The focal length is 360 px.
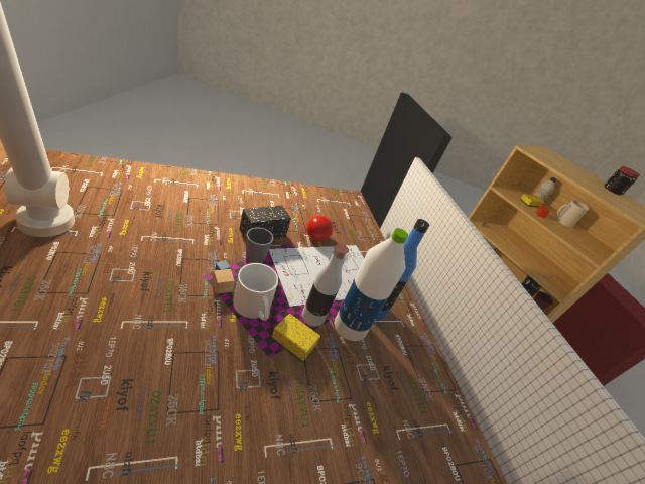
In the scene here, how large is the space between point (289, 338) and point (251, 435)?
20.0cm

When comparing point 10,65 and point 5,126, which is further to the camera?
point 5,126

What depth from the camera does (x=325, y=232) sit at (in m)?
1.090

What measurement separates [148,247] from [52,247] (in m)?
0.201

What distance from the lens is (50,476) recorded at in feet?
1.748

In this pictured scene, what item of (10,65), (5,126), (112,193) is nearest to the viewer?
(10,65)

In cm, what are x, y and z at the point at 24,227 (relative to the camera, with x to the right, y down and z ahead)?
(-68.3, -3.4, 82.6)

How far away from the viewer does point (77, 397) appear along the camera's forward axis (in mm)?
619

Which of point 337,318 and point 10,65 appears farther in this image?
point 337,318

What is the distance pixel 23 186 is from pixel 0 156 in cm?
34.1

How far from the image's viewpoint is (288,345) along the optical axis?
792 millimetres

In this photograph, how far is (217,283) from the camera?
0.847 metres

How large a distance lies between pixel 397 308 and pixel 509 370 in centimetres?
32.3

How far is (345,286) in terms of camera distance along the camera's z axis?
1.014 m

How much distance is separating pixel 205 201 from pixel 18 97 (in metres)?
0.530

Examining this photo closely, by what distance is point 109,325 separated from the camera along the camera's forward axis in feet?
2.408

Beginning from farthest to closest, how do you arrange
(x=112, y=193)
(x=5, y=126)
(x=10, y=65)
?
1. (x=112, y=193)
2. (x=5, y=126)
3. (x=10, y=65)

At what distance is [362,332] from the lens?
2.825ft

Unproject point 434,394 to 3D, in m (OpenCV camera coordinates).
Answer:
(0.259, 0.352, 0.829)

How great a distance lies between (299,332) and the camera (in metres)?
0.803

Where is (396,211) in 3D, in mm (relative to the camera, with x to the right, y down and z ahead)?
(313, -130, 1521)

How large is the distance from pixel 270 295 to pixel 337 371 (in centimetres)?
22.5
